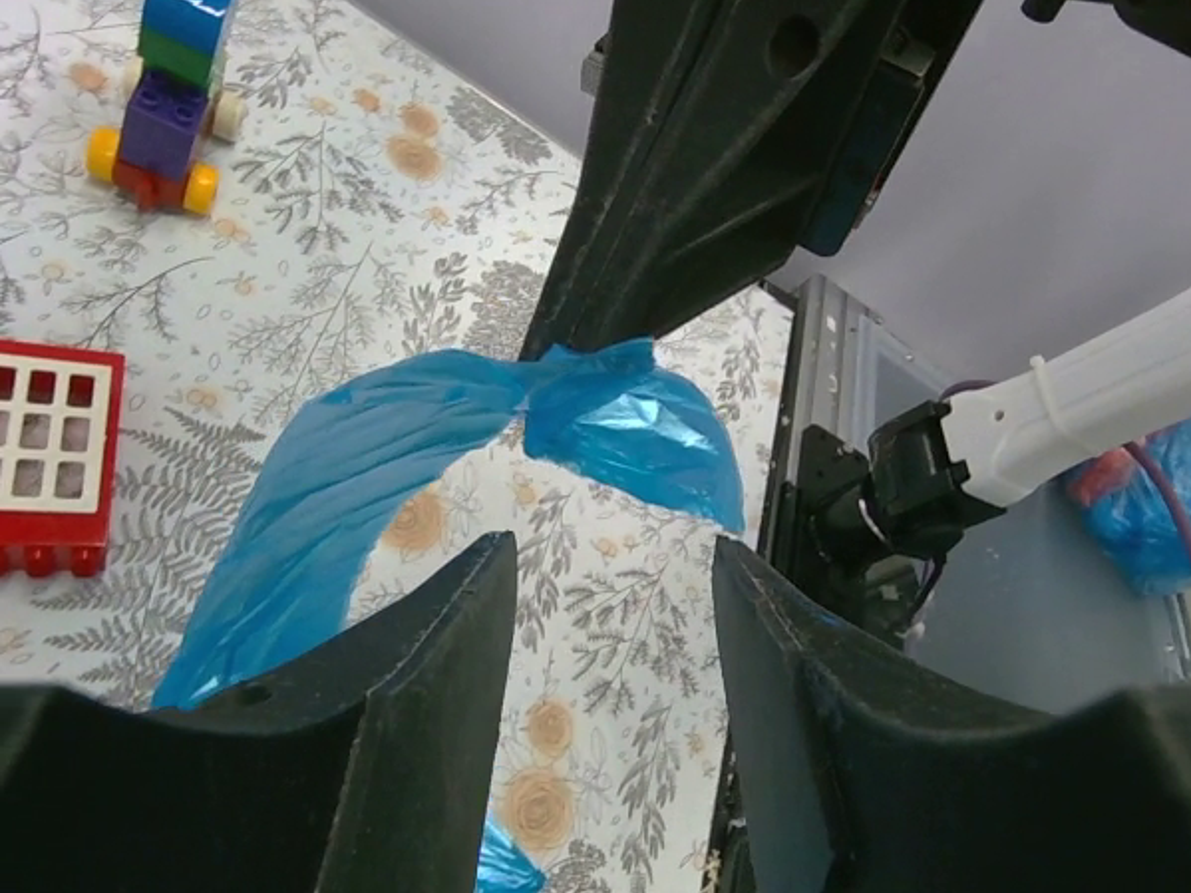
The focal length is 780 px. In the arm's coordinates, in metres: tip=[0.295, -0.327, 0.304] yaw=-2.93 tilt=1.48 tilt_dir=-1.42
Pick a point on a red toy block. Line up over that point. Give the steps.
Red toy block: at (60, 392)
Going straight down, the gripper lands at: (309, 790)
Error right in the image ≈ -0.146 m
Error up in the image ≈ 0.144 m
Image right, in the arm's axes = (cos(yaw), sin(yaw)) = (cos(-2.93), sin(-2.93)) = (-0.978, -0.210)
Image up, in the arm's axes = (-sin(yaw), cos(yaw)) = (0.210, -0.978)
Move = error right × image right + error up × image up = -0.146 × (-0.978, -0.210) + 0.144 × (0.210, -0.978) = (0.173, -0.110) m
Target = tip + move = (0.295, -0.327) + (0.173, -0.110) = (0.468, -0.437) m
Distance to move = √(0.173² + (-0.110)²) = 0.205 m
Lined up to begin with (within 0.02 m)? 0.205 ≥ 0.02, so no
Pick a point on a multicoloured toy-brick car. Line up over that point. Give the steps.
Multicoloured toy-brick car: at (179, 102)
Going straight down, the gripper lands at: (309, 790)
Error right in the image ≈ -0.148 m
Error up in the image ≈ 0.303 m
Image right, in the arm's axes = (cos(yaw), sin(yaw)) = (cos(-2.93), sin(-2.93)) = (-0.978, -0.210)
Image up, in the arm's axes = (-sin(yaw), cos(yaw)) = (0.210, -0.978)
Move = error right × image right + error up × image up = -0.148 × (-0.978, -0.210) + 0.303 × (0.210, -0.978) = (0.208, -0.265) m
Target = tip + move = (0.295, -0.327) + (0.208, -0.265) = (0.503, -0.592) m
Distance to move = √(0.208² + (-0.265)²) = 0.337 m
Lined up to begin with (within 0.02 m)? 0.337 ≥ 0.02, so no
